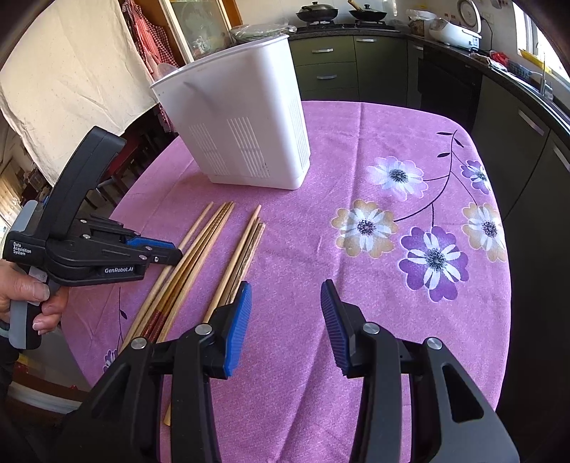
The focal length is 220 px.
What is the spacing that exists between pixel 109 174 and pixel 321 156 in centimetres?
170.2

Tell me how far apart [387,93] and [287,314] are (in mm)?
1812

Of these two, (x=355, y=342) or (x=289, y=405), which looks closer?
(x=355, y=342)

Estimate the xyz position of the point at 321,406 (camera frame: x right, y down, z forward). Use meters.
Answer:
(0.027, 0.122, 0.119)

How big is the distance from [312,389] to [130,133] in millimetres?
1996

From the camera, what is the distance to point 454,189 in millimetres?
192

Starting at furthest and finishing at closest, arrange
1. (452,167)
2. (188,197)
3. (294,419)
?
(188,197), (452,167), (294,419)

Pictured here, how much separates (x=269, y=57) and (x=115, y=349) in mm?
327

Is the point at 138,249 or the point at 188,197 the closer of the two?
the point at 138,249

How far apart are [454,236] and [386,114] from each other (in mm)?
249

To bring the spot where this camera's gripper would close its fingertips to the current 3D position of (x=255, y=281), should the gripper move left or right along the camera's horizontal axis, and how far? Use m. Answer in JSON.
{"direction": "left", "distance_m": 0.025}

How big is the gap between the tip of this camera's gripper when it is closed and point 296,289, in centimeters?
5.0

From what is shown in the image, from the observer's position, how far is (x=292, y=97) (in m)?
0.167

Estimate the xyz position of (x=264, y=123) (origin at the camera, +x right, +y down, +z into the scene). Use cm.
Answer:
(-1.6, -9.6, 17.2)

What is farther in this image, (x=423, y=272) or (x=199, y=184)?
(x=199, y=184)

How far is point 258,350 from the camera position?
15.4 centimetres

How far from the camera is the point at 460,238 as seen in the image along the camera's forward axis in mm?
161

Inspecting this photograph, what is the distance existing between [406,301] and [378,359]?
0.112 meters

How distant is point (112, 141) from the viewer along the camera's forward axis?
10.1 cm

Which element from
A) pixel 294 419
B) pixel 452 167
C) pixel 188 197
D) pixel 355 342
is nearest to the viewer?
pixel 355 342

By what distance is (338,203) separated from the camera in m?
0.216

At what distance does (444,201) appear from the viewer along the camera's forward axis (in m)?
0.187

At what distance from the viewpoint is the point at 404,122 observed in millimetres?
280

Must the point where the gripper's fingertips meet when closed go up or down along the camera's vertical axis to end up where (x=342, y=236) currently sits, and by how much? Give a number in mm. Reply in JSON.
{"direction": "up", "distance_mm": 35}

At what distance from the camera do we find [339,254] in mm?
186

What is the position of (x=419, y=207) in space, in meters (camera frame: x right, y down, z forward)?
(0.138, -0.028, 0.192)

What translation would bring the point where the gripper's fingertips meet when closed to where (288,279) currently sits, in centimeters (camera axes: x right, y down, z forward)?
(0.4, 0.1, 5.5)
